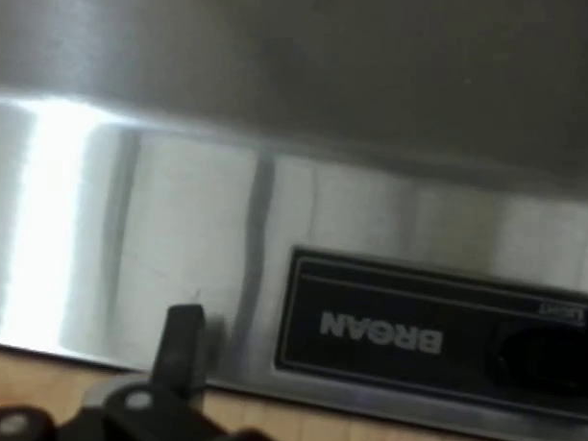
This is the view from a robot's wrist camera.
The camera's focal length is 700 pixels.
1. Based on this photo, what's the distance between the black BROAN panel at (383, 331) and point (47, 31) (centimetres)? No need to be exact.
11 centimetres
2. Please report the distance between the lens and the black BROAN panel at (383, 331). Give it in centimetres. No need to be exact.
17 centimetres
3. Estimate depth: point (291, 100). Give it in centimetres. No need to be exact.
17 centimetres
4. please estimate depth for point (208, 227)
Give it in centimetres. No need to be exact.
18 centimetres
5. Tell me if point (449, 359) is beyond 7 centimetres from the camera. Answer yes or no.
yes
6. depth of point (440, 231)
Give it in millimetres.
177 millimetres
